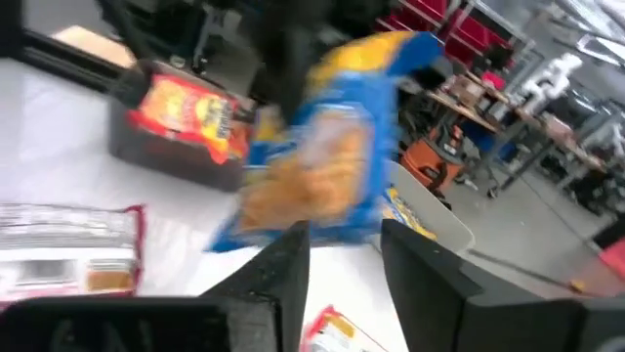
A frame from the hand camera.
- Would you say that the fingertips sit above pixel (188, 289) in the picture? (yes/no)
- Yes.
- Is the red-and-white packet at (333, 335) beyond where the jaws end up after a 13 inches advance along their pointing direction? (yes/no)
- No.
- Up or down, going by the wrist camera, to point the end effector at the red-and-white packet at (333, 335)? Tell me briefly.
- Down, in its own frame.
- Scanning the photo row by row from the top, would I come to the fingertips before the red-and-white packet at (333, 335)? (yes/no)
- Yes.
